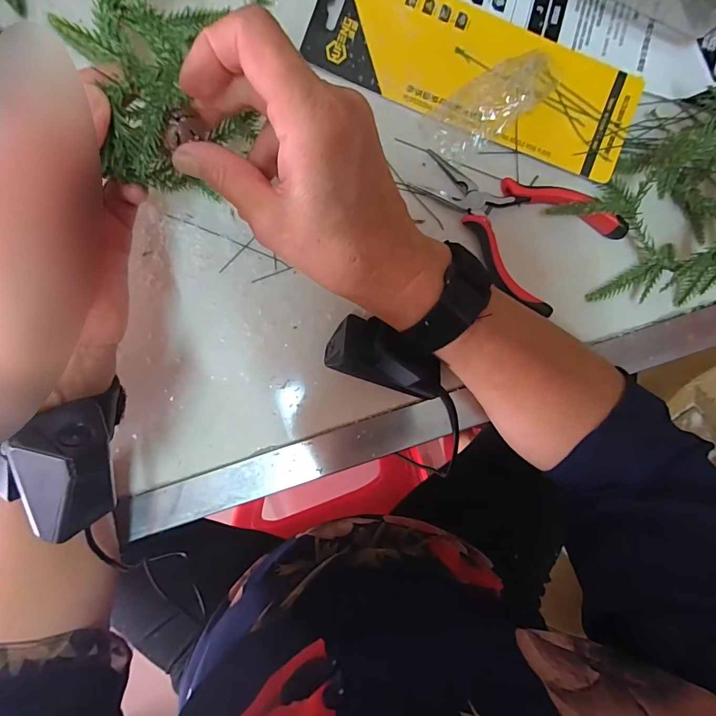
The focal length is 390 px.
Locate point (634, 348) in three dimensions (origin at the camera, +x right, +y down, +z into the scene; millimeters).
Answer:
(195, -7, 277)

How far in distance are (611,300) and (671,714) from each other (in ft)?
0.729

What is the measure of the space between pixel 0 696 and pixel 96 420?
17.3 cm

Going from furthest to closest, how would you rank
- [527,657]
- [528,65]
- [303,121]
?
[528,65] → [527,657] → [303,121]

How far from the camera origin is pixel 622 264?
0.895ft

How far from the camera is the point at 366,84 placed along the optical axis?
0.261 m

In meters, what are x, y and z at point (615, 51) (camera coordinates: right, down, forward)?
(0.175, -0.208, 0.266)

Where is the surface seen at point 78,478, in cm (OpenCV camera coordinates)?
(-11.2, 4.8, 15.7)

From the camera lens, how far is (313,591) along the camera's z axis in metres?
0.303

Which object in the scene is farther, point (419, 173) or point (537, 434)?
point (419, 173)

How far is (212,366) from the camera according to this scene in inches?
10.43

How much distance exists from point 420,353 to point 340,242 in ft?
0.254

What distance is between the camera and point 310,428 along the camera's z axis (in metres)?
0.269

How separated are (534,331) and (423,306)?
0.069 meters

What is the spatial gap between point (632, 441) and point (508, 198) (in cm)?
17.0

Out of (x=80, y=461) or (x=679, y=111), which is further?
(x=679, y=111)

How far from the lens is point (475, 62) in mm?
259

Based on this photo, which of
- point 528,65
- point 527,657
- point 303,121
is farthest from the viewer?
point 528,65

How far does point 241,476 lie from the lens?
26.9cm

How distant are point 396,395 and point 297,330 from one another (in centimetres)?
8.1

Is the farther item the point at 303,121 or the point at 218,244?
the point at 218,244

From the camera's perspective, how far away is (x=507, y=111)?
9.82 inches

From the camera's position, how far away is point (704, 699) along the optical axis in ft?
0.503
